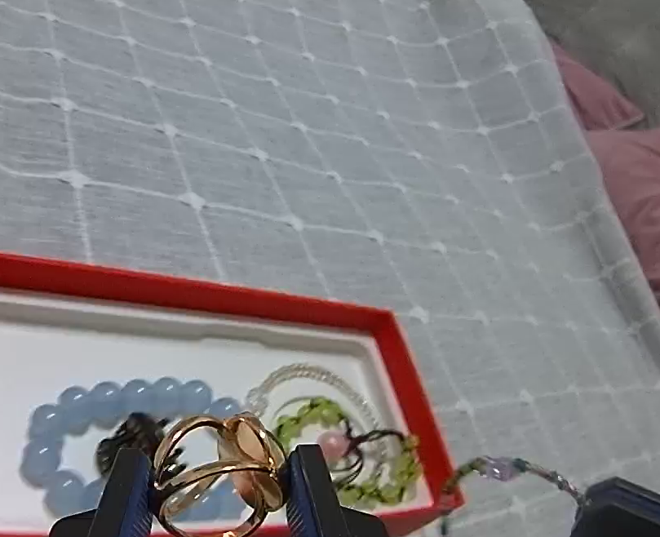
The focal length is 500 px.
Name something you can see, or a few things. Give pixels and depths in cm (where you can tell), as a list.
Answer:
- gold ring (218, 486)
- green bead bracelet (377, 478)
- red jewelry box (177, 286): 20.9 cm
- blue bead bracelet (63, 429)
- clear chain (307, 380)

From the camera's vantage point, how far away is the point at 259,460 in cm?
11.6

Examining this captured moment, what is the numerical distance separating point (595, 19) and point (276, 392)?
1282 mm

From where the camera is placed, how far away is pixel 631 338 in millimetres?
578

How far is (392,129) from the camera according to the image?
2.013 ft

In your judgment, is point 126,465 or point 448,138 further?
point 448,138

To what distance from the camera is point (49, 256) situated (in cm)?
25.2

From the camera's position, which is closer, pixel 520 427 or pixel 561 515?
pixel 561 515

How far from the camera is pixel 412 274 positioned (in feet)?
1.405

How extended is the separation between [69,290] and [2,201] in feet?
0.347

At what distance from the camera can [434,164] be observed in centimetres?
60.3

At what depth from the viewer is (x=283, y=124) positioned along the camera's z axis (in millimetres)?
498

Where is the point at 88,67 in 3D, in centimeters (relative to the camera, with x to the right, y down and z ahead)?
(-17.0, -14.9, 39.0)

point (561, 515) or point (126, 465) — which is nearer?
point (126, 465)

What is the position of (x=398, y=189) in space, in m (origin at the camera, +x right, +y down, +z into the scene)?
(0.060, -0.068, 0.515)

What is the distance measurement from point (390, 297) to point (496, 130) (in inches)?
15.67

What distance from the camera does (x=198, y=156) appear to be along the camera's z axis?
38.4cm
